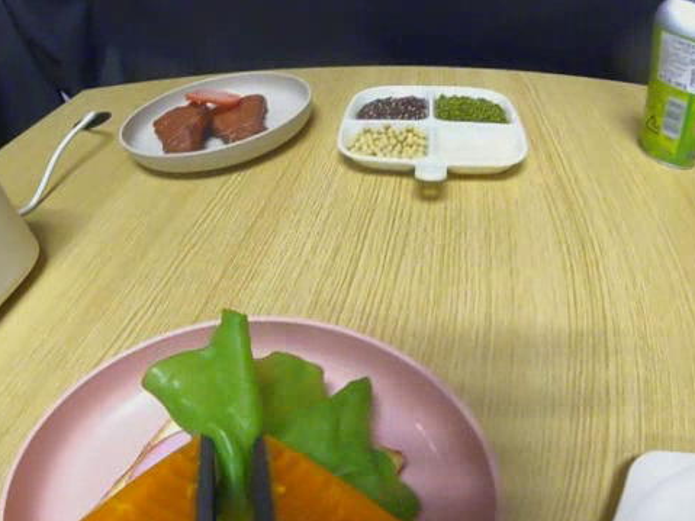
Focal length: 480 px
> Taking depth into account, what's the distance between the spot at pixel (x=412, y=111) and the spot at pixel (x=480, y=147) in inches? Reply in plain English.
They're about 3.9 inches apart.
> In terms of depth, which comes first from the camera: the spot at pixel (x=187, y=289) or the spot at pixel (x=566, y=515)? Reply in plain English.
The closer one is the spot at pixel (x=566, y=515).
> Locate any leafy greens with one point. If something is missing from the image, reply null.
(x=276, y=407)
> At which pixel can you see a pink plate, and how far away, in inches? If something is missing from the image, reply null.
(x=80, y=436), 7.5 inches
